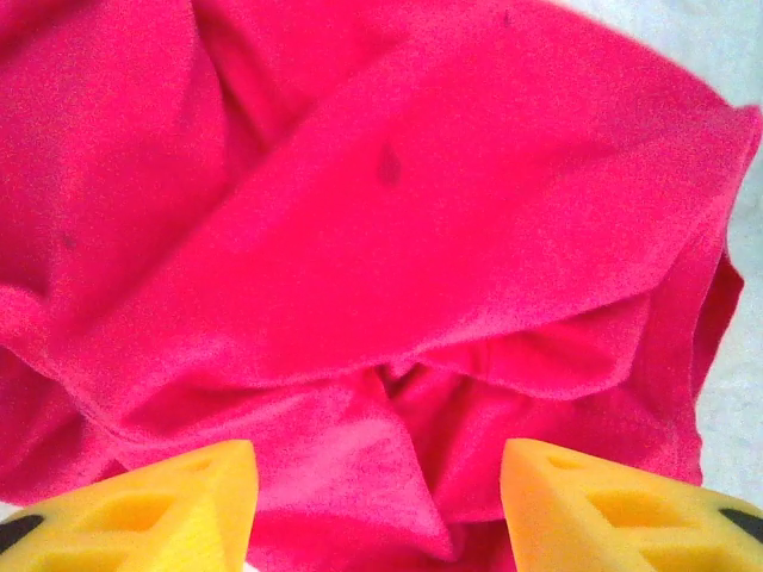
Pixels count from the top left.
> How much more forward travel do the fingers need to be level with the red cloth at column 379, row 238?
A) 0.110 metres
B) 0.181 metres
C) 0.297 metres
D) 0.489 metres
A) 0.110 metres
